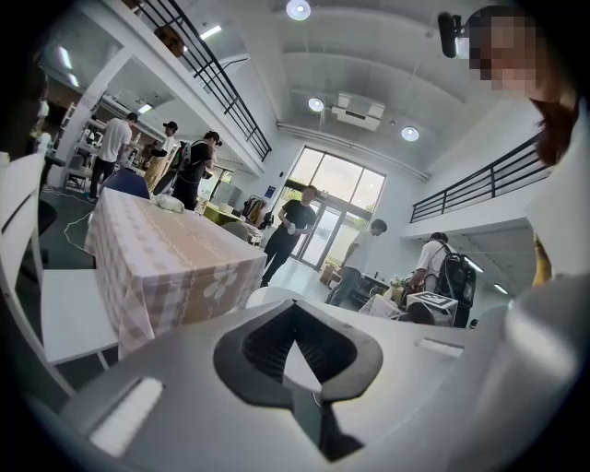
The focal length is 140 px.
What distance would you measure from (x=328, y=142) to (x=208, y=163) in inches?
176.79

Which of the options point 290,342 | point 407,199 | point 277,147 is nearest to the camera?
point 290,342

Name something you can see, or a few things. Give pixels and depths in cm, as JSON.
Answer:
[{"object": "table", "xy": [167, 253], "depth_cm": 28.9}]

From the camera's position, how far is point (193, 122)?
2.33 meters

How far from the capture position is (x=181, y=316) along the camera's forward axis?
305 millimetres

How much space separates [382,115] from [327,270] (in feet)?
16.83

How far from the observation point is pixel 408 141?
3.48 metres

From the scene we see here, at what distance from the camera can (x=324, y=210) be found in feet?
15.65

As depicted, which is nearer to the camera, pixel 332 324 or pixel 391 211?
pixel 332 324

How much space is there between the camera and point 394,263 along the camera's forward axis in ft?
12.95

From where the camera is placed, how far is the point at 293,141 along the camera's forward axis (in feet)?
16.22

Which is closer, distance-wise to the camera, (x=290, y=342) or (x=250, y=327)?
(x=250, y=327)

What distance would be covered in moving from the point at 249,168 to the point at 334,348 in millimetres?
5331

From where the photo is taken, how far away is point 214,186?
5084mm

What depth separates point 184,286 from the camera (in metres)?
0.29

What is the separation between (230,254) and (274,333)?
1.679 ft

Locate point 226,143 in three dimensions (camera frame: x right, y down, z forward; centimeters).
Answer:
(-184.2, -244.0, 312.6)

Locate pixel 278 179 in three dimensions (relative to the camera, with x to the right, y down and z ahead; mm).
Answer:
(-596, -2018, 4893)
